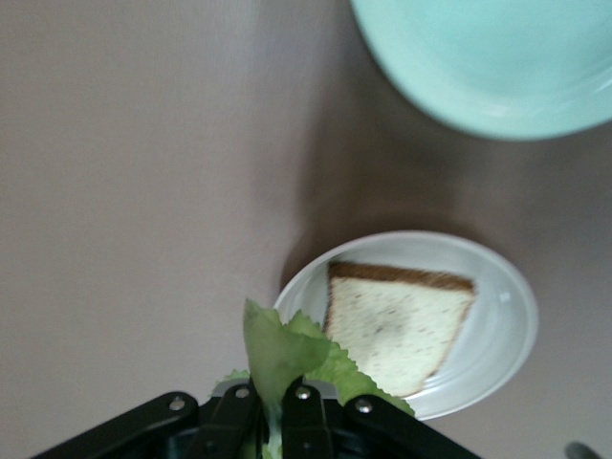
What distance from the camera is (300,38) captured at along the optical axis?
201mm

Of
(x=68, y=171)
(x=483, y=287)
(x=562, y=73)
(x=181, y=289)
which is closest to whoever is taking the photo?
(x=562, y=73)

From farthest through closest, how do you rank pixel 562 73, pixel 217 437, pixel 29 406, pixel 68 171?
1. pixel 29 406
2. pixel 68 171
3. pixel 562 73
4. pixel 217 437

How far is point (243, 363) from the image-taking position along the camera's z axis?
33.7 centimetres

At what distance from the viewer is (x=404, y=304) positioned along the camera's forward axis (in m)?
0.27

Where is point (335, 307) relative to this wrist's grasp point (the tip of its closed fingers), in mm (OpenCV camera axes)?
(31, -3, 110)

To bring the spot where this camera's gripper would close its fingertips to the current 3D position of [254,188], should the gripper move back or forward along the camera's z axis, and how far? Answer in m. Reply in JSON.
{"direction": "forward", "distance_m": 0.084}

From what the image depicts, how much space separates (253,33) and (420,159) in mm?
122

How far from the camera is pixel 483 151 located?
0.745 feet

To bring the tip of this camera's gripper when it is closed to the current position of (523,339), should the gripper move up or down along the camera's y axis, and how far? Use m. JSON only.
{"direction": "down", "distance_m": 0.022}

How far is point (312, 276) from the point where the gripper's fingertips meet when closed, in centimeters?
10.6

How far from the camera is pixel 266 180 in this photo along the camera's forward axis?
24.5cm

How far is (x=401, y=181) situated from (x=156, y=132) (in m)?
0.16

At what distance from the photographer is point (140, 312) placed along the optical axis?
311 millimetres

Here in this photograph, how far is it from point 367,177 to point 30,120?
217 millimetres

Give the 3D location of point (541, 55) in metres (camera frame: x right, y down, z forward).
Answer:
(0.123, -0.093, 0.194)

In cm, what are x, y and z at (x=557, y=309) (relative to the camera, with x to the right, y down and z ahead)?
(19.6, 6.2, 28.9)

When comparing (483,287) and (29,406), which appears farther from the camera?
(29,406)

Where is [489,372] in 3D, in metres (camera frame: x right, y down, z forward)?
(0.150, 0.118, 0.305)

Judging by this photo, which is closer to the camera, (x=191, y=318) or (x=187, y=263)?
(x=187, y=263)

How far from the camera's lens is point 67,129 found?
0.23m

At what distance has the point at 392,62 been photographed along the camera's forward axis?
184mm

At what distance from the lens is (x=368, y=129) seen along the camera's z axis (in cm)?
22.4

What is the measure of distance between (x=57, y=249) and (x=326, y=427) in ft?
0.90

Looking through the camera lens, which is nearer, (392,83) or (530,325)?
(392,83)

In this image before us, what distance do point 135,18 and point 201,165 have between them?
88 mm
